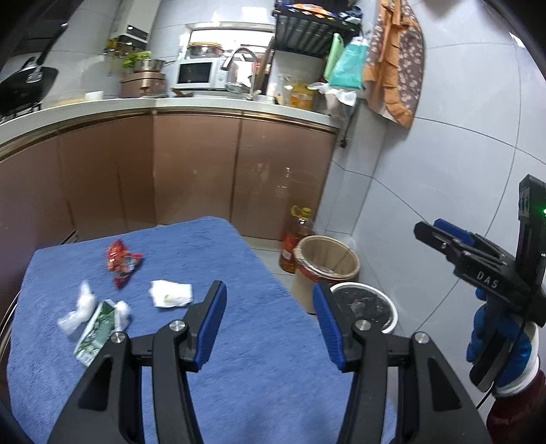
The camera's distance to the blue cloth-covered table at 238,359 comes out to twenty-six centimetres.
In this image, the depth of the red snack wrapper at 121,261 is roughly thirty-two centimetres.
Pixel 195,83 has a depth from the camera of one hundred fifteen centimetres.
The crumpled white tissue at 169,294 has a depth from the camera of thirty centimetres.
